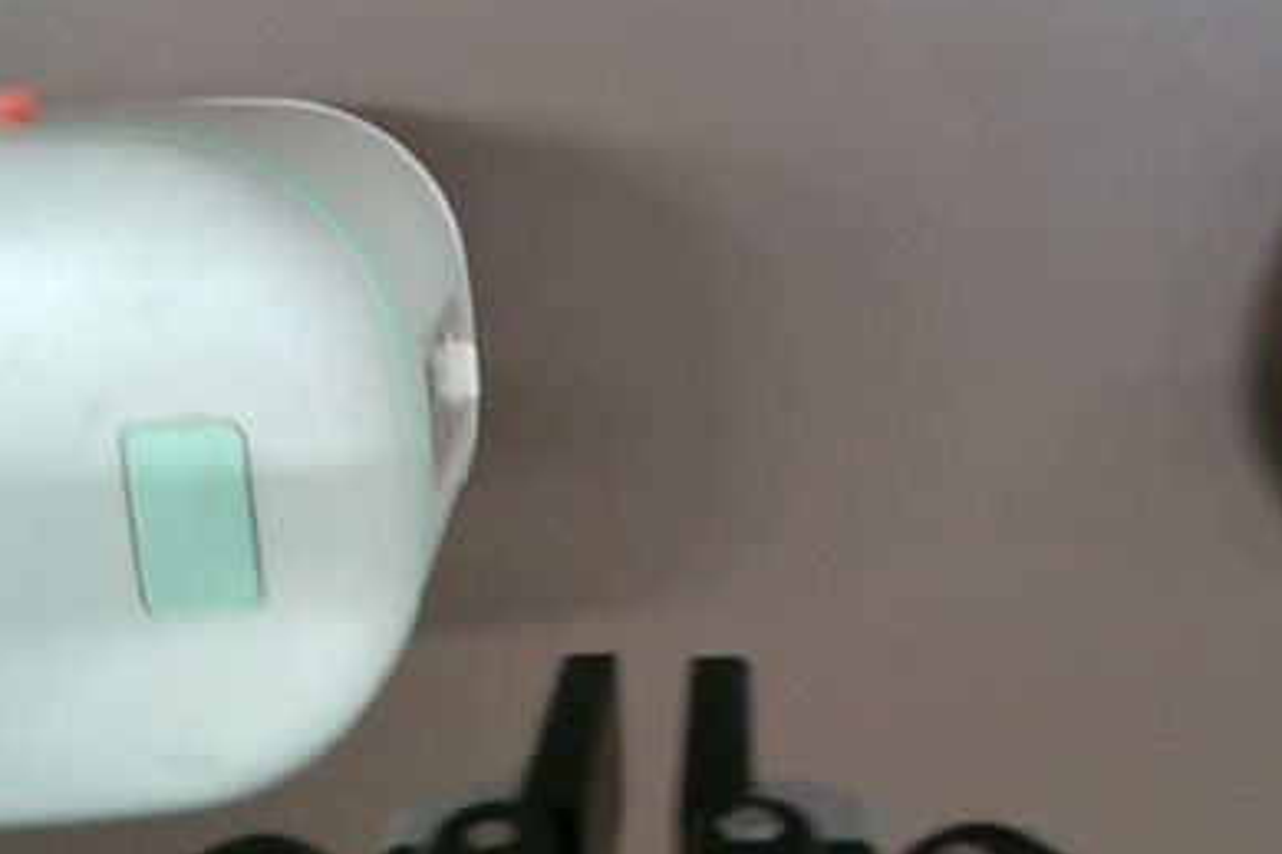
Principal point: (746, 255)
Operator: in camera coordinates (x right, y up, z backward), what is the position of the green button? use m.
Robot: (-0.118, -0.045, -0.268)
